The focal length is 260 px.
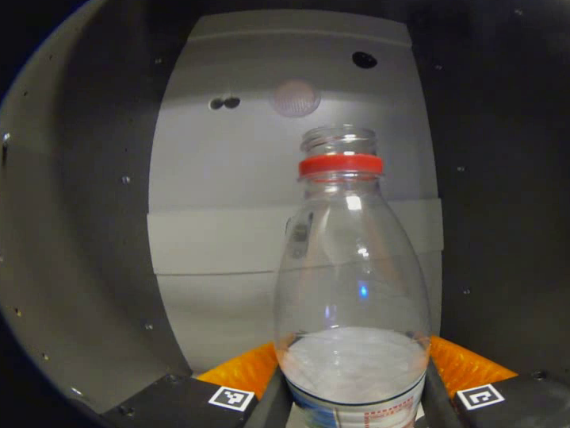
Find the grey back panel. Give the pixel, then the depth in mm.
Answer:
[228, 163], 273 mm

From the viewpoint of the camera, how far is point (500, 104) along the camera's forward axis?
148 mm

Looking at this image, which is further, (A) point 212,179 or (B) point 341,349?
(A) point 212,179

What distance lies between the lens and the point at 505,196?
16.2cm

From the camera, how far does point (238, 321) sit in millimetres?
264

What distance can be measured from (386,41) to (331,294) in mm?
413

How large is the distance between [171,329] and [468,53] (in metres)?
0.506

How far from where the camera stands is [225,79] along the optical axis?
0.915ft

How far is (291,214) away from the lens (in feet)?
0.865

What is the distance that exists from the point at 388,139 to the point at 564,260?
0.802ft

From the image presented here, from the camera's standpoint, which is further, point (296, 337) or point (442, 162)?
point (442, 162)

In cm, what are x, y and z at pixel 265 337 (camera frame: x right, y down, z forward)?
(-3.1, 16.1, 26.4)

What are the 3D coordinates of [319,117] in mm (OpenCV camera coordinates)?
(36, -128, 277)

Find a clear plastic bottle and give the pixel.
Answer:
[351,283]

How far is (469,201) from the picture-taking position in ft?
0.702

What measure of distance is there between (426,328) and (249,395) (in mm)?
74

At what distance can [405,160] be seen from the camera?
0.903 ft

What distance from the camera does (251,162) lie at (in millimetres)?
274
